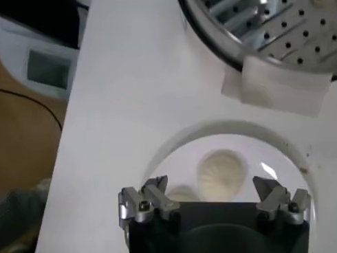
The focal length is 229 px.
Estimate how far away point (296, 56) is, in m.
0.27
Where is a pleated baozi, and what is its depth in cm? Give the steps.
Location: (221, 174)
Edge pixels: (197, 175), (245, 175)
Size in pixels = 245 - 197 = 48 px
Real size ≈ 8.5 cm
Distance from the camera = focal length * real size / size in pixels = 229 * 8.5 / 48 = 40.6 cm
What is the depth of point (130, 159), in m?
0.41
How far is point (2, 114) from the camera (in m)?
1.17
